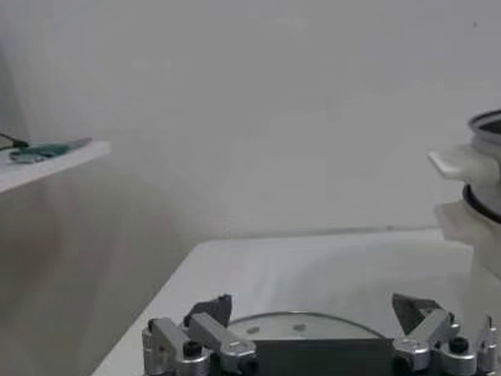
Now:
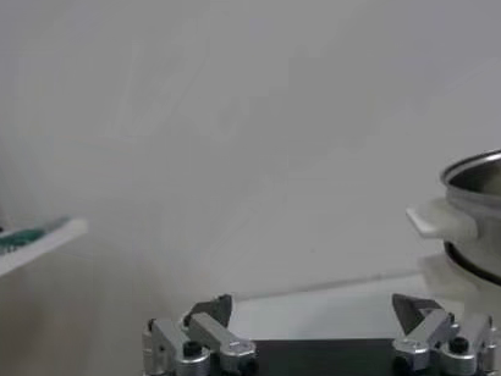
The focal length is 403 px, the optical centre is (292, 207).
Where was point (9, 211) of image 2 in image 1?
[34, 130]
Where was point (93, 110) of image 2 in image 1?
[121, 32]
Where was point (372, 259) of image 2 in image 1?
[386, 209]
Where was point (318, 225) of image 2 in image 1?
[336, 170]
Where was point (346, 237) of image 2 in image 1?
[363, 185]
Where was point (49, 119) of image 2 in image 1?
[77, 37]
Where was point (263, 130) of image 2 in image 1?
[291, 67]
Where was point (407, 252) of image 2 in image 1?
[422, 205]
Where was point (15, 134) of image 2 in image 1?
[42, 51]
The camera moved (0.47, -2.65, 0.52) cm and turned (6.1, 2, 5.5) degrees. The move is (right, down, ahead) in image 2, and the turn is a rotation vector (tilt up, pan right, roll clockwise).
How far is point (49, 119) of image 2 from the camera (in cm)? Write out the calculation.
In image 1: (77, 37)
Lens distortion: small
With the camera's turn undone = (77, 37) rotated by (-6.1, -2, -5.5) degrees = (54, 104)
Parallax in y = 104 − 119 = -15 px
Pixels from centre = 104 − 207 = -103 px
Depth = (focal length × move down − pixels from centre × move ahead) ÷ parallax = (403 × (-2.65) − (-103) × 0.52) ÷ (-15) = (-1067.95 − (-53.56)) ÷ (-15) = -1014.39 ÷ (-15) = 67.6 cm
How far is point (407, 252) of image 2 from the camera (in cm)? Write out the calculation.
In image 1: (422, 205)
Lens distortion: small
With the camera's turn undone = (422, 205) rotated by (-6.1, -2, -5.5) degrees = (408, 236)
Parallax in y = 236 − 252 = -16 px
Pixels from centre = 236 − 207 = 29 px
Depth = (focal length × move down − pixels from centre × move ahead) ÷ parallax = (403 × (-2.65) − 29 × 0.52) ÷ (-16) = (-1067.95 − 15.08) ÷ (-16) = -1083.03 ÷ (-16) = 67.7 cm
